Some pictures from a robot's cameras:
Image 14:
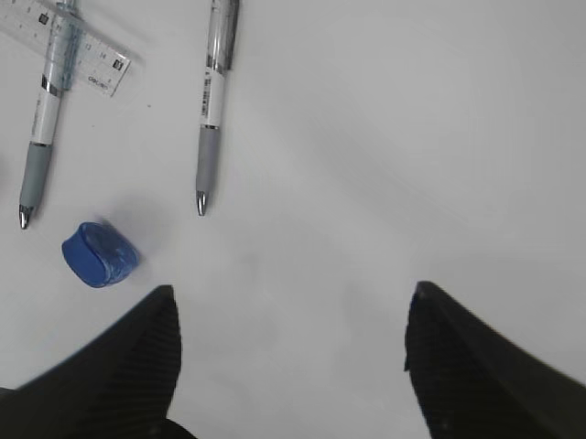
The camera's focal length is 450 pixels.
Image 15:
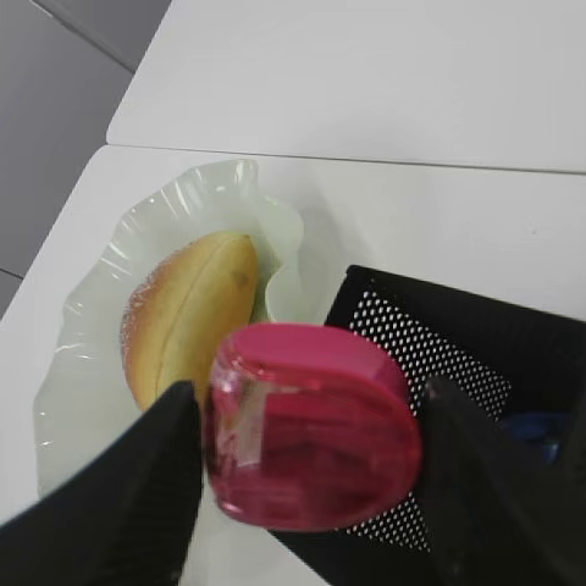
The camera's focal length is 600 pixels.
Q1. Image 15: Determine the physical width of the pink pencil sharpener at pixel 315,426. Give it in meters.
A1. 0.039 m

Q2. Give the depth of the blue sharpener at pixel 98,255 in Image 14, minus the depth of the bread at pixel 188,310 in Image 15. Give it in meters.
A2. -0.070 m

